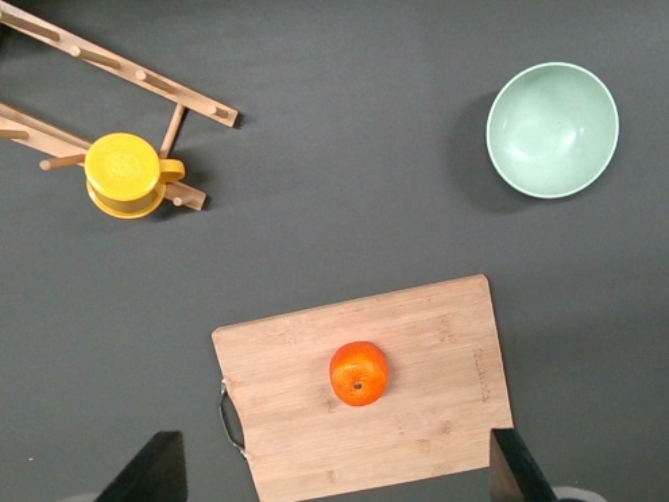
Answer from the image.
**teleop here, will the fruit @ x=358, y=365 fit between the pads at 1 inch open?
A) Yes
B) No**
B

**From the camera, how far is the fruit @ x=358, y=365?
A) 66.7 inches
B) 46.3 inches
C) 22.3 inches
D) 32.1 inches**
C

